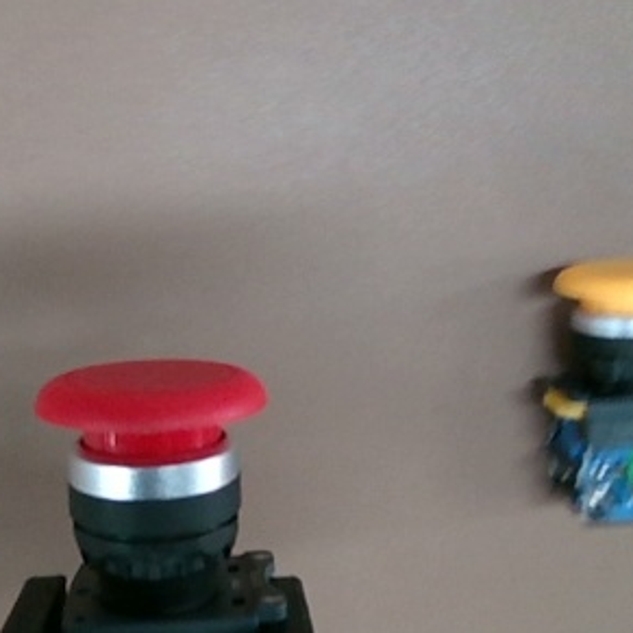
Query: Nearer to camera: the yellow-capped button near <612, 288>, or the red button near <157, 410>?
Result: red button
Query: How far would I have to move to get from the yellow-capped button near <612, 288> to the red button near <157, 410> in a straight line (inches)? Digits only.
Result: 6.6
